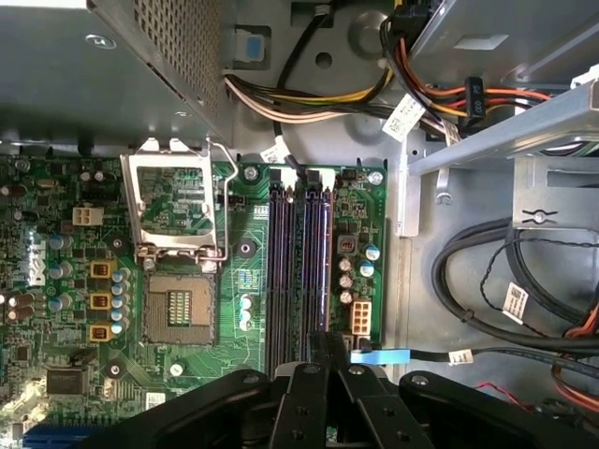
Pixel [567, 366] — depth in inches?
7.5
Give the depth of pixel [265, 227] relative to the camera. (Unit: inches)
8.4
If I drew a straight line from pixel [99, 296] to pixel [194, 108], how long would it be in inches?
5.1
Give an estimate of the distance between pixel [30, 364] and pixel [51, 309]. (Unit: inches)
1.6
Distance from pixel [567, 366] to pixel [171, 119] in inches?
9.0
